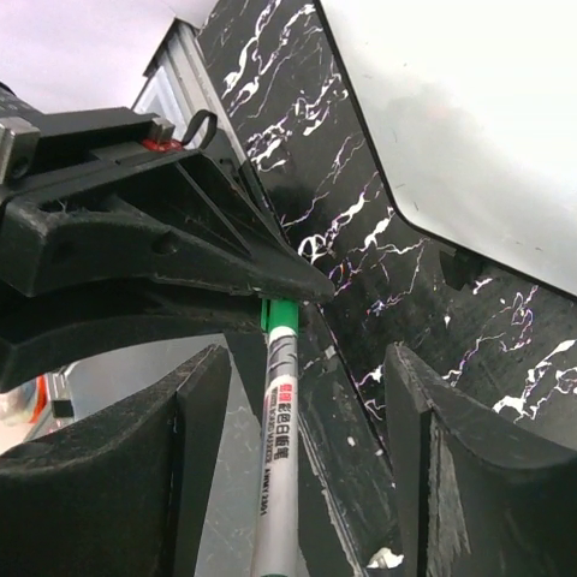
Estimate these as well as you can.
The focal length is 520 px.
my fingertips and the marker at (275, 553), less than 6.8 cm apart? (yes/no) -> Yes
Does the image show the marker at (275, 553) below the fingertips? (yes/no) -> Yes
